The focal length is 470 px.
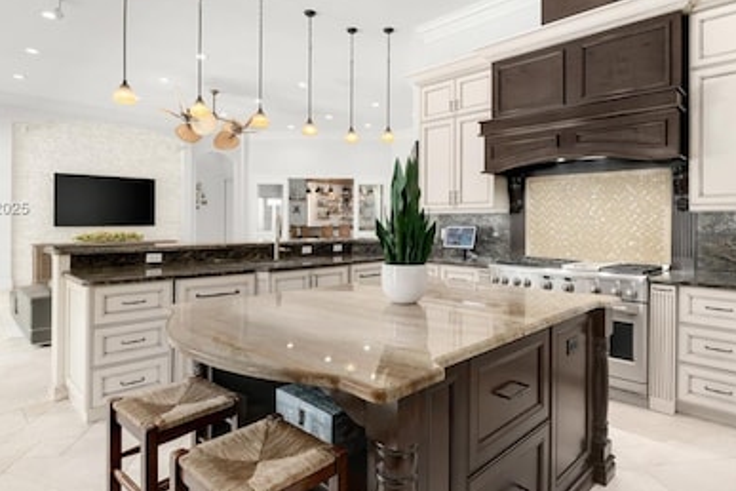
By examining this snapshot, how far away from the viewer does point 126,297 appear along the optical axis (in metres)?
3.05

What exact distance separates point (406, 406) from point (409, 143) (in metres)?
9.70

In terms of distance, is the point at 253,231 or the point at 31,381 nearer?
the point at 31,381

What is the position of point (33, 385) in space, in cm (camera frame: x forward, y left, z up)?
(367, 241, -99)

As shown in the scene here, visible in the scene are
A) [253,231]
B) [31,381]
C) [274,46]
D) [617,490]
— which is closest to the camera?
[617,490]

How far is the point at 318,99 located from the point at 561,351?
6.97 metres

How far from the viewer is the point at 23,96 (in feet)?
25.8

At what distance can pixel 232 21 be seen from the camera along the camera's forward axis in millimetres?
4792

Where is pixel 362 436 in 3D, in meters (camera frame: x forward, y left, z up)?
(1.44, 0.01, -0.56)

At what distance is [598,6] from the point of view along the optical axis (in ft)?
10.2

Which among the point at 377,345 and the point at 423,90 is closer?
the point at 377,345

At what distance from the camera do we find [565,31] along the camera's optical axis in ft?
10.7

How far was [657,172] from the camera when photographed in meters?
3.24

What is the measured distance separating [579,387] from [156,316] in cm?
257

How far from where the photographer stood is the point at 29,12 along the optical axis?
15.2ft

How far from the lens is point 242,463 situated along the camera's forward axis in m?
1.24

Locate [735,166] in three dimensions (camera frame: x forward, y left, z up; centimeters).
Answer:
(278, -230, 50)

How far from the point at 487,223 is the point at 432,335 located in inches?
124

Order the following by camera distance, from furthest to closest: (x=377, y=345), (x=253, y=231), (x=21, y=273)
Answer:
(x=253, y=231), (x=21, y=273), (x=377, y=345)

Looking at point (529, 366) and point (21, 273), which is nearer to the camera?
point (529, 366)

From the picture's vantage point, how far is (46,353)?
14.9 ft

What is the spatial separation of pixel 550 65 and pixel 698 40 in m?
0.95

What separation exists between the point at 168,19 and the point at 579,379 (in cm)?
494
